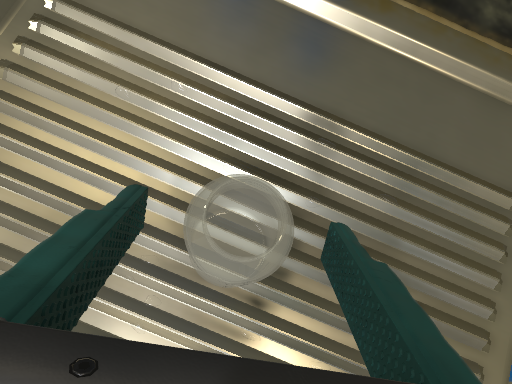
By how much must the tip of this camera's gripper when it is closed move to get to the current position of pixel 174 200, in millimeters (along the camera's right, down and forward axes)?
(-48, -12, 60)

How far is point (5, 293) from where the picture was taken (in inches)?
3.71

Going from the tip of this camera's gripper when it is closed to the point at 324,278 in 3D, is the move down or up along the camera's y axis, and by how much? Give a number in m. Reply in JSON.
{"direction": "down", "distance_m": 0.044}

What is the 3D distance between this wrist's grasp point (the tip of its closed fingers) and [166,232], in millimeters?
77

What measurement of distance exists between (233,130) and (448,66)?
0.661 feet

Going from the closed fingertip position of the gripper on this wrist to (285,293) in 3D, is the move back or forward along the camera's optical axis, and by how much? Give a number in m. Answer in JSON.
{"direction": "forward", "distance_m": 0.051}

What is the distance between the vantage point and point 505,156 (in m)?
0.317

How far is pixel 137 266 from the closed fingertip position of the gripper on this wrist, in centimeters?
8.9

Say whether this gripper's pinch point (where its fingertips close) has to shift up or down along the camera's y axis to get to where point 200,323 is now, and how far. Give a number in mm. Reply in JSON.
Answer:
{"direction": "down", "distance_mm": 71}

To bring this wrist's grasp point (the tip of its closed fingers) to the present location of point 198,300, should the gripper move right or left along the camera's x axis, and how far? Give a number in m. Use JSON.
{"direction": "left", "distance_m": 0.028}

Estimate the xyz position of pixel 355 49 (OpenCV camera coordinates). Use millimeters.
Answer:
(87, -124, 324)

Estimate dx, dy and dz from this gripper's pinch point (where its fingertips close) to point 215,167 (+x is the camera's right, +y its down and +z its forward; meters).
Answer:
(-0.020, -0.036, 0.071)

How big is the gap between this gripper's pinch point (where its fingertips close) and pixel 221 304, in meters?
0.074

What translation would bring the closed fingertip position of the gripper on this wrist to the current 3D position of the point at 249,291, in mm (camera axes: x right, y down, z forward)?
(6, 52, 53)

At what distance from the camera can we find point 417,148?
0.307 meters

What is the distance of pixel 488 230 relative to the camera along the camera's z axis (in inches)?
11.69

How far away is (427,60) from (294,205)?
18.2 centimetres

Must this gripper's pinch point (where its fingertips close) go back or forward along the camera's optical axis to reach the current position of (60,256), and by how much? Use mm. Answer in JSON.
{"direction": "back", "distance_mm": 92}

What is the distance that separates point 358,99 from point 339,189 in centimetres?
8.2

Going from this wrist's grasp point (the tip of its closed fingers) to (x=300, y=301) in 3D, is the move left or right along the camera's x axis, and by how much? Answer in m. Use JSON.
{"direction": "right", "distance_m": 0.041}
